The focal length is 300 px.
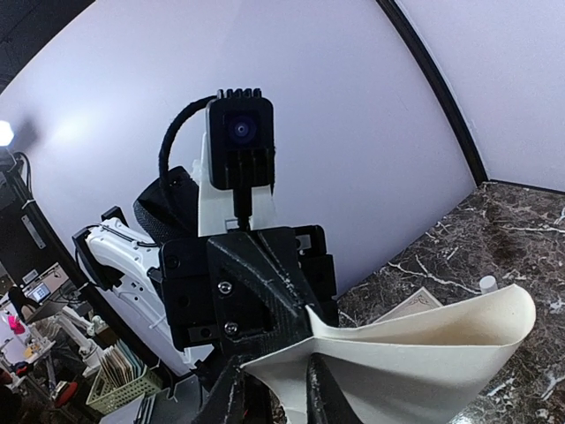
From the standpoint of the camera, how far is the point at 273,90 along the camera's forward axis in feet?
2.02

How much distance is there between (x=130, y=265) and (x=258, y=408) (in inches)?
13.92

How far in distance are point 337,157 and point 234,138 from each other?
534 millimetres

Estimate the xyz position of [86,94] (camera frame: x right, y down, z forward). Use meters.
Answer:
(-0.430, -0.272, 0.568)

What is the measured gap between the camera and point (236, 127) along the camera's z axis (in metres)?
0.15

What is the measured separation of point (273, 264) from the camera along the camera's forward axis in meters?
0.12

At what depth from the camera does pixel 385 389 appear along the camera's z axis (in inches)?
3.42

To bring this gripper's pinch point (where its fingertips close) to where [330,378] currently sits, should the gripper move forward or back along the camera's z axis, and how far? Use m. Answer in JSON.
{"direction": "back", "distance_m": 0.019}

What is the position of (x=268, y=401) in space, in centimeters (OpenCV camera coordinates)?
(-1.0, 35.0, 48.8)

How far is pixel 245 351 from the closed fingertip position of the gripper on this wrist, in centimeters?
3.9

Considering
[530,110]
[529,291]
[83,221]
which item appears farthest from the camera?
[83,221]

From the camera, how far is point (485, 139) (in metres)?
0.62

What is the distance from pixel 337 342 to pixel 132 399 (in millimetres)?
883

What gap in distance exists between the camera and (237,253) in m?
0.13

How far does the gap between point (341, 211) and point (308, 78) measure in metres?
0.31

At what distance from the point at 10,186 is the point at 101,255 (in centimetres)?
47.3

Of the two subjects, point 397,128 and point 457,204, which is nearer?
point 397,128

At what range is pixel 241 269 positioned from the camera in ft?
0.40

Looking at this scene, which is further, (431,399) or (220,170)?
(220,170)

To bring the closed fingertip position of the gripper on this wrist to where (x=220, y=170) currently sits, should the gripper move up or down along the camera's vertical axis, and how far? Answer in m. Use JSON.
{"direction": "up", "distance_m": 0.074}

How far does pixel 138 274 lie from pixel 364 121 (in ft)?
1.84

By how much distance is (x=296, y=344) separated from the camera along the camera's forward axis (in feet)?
0.29

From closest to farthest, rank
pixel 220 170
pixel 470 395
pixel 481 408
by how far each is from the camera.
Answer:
pixel 470 395
pixel 220 170
pixel 481 408

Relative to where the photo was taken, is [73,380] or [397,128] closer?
[397,128]

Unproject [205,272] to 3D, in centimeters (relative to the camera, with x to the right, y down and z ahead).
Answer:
(-3.6, 3.1, 15.4)

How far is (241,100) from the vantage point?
0.15 meters

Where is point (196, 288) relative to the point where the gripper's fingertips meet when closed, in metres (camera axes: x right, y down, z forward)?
(-0.042, -0.011, 0.062)
